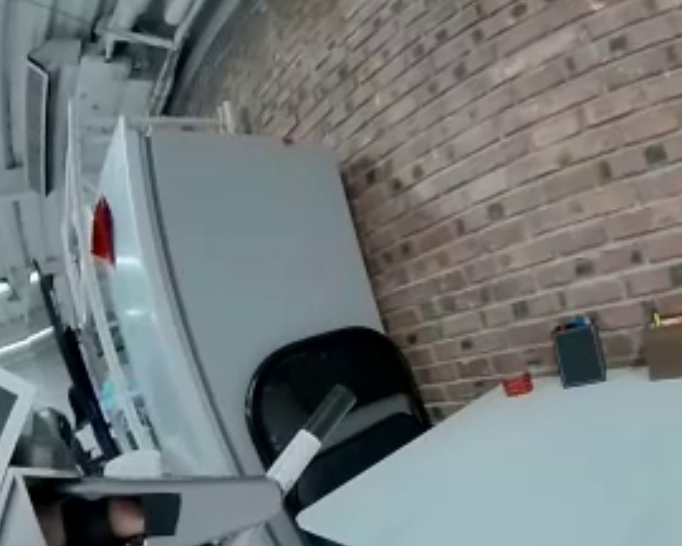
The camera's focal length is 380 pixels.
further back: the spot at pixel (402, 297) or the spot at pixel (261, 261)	the spot at pixel (402, 297)
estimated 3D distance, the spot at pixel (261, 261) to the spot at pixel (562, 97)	72.8 cm
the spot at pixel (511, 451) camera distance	44.8 cm
